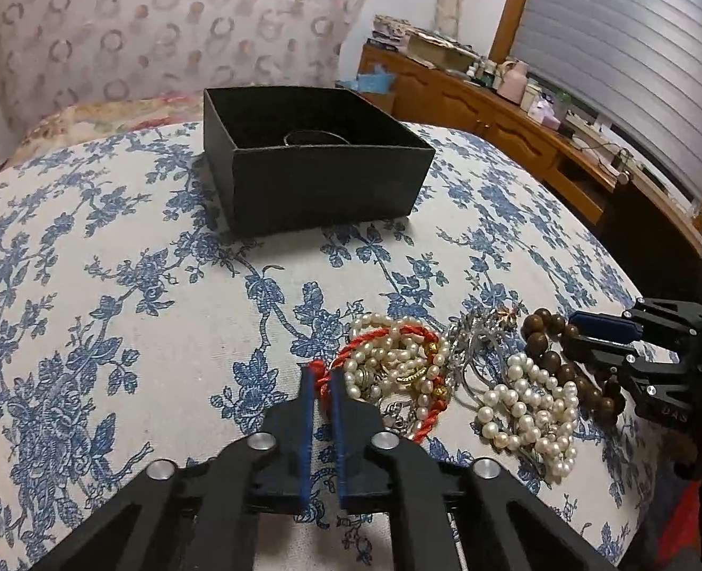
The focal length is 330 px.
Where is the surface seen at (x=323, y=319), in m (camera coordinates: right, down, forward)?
(-0.013, 0.016, 0.155)

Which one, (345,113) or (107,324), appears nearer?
(107,324)

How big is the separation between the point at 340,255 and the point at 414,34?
194.2cm

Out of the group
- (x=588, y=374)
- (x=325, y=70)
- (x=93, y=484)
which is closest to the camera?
(x=93, y=484)

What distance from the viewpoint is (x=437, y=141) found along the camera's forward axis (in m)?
0.380

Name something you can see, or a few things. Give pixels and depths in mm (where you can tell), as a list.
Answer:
- red cord bracelet [347,351]
- thin dark ring-like band [315,138]
- black box [318,169]: 165 mm
- pearl strand [397,360]
- blue floral tablecloth [85,306]: 122 mm

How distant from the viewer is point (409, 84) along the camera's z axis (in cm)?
161.5

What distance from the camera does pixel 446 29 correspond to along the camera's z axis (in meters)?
1.549

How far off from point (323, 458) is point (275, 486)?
52mm

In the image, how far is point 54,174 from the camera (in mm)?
184

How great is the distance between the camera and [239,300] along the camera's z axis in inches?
5.93

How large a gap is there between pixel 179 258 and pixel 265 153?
73 mm

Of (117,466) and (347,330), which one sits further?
(347,330)

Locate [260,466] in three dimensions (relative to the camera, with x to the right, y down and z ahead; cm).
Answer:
(-2.1, 4.4, 6.8)

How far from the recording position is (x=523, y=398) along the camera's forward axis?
14.3 cm

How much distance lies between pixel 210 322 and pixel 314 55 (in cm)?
218.8

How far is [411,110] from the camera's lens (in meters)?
1.667

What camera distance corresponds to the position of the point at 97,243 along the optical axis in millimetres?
150
